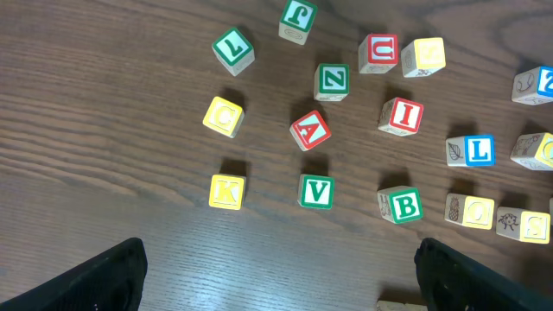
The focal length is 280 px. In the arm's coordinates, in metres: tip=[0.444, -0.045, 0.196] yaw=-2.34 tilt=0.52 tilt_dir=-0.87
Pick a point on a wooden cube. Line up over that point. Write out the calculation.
Wooden cube: at (532, 86)
Going straight down, the gripper lands at: (266, 200)
Offset right in the picture ≈ 0.272 m
Offset up in the picture ≈ 0.120 m
Picture right, in the arm's axes = (cos(yaw), sin(yaw)) = (cos(-2.34), sin(-2.34)) = (-0.696, -0.718)
Picture up, in the arm's axes = (-sin(yaw), cos(yaw)) = (0.718, -0.696)
Move = offset right · picture right + offset up · picture up = 0.272 · (-0.696, -0.718) + 0.120 · (0.718, -0.696) = (-0.103, -0.279) m
Goal = tip + move = (0.444, -0.045) + (-0.103, -0.279) = (0.341, -0.324) m
Length of the move = √((-0.103)² + (-0.279)²) = 0.297 m
Lined up to begin with (within 0.02 m)? 0.297 ≥ 0.02, so no
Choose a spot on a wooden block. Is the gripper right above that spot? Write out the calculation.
Wooden block: at (233, 48)
Going straight down, the gripper lands at: (266, 200)
Offset right in the picture ≈ -0.033 m
Offset up in the picture ≈ 0.148 m
Picture right, in the arm's axes = (cos(yaw), sin(yaw)) = (cos(-2.34), sin(-2.34)) = (-0.696, -0.718)
Picture up, in the arm's axes = (-sin(yaw), cos(yaw)) = (0.718, -0.696)
Move = offset right · picture right + offset up · picture up = -0.033 · (-0.696, -0.718) + 0.148 · (0.718, -0.696) = (0.129, -0.079) m
Goal = tip + move = (0.444, -0.045) + (0.129, -0.079) = (0.573, -0.124) m
Length of the move = √(0.129² + (-0.079)²) = 0.151 m
Lined up (within 0.02 m)? 0.151 ≥ 0.02, so no
